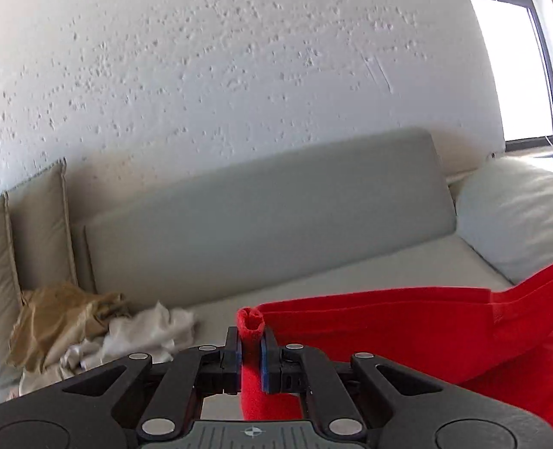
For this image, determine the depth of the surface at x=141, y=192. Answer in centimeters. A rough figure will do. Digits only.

78

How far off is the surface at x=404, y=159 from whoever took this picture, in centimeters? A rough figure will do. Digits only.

66

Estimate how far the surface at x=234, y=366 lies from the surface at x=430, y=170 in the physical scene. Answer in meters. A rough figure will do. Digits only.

0.69

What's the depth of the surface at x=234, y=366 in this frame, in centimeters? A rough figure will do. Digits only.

10

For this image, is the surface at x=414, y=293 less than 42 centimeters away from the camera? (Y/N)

Y.

